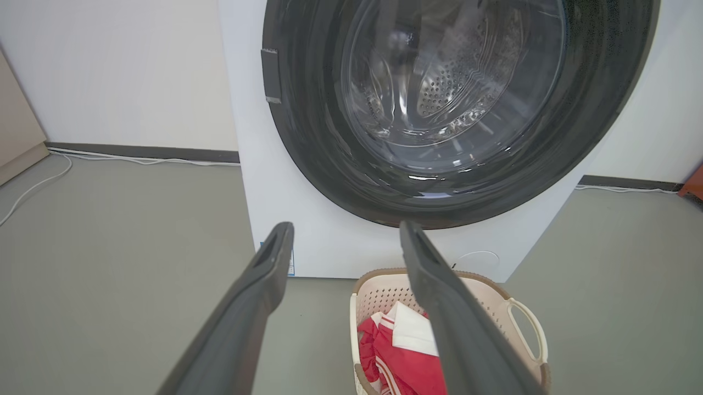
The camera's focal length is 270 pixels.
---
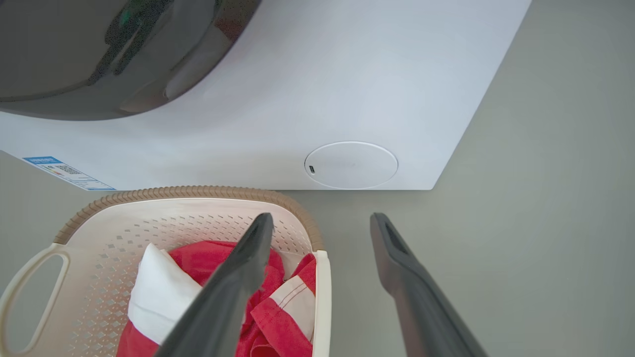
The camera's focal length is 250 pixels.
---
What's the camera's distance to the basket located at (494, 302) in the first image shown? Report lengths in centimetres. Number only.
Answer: 50.8
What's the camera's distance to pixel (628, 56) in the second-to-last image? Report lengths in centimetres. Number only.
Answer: 31.3
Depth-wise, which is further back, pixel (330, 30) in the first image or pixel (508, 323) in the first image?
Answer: pixel (508, 323) in the first image
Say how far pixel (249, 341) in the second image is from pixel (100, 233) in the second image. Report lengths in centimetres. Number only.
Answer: 20.7
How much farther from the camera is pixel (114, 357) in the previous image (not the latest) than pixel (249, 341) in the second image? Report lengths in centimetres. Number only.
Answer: 22.7
